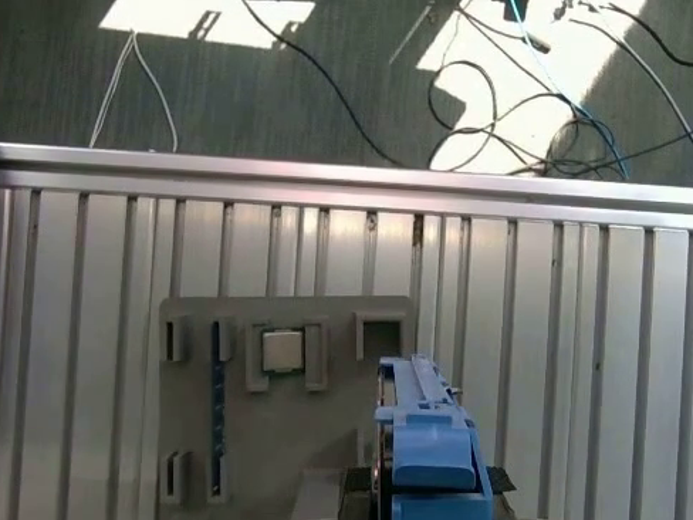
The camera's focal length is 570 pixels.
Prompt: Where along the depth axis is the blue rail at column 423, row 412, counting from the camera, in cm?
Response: The z-distance from the camera to the blue rail at column 423, row 412 is 14.0 centimeters.

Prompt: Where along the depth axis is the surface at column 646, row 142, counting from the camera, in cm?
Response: The z-distance from the camera to the surface at column 646, row 142 is 132.2 centimeters.

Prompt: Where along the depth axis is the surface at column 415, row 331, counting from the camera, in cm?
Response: The z-distance from the camera to the surface at column 415, row 331 is 46.1 centimeters.

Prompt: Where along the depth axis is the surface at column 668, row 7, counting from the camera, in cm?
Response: The z-distance from the camera to the surface at column 668, row 7 is 133.3 centimeters.

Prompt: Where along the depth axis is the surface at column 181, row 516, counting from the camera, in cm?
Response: The z-distance from the camera to the surface at column 181, row 516 is 45.5 centimeters.

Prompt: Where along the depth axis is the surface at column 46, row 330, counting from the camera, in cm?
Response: The z-distance from the camera to the surface at column 46, row 330 is 47.9 centimeters.

